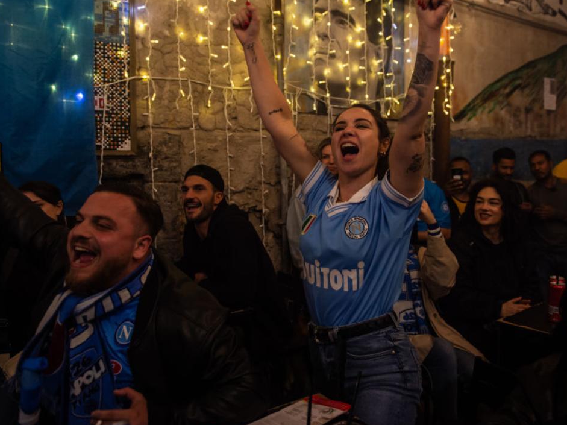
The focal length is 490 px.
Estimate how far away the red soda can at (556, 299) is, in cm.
309.6
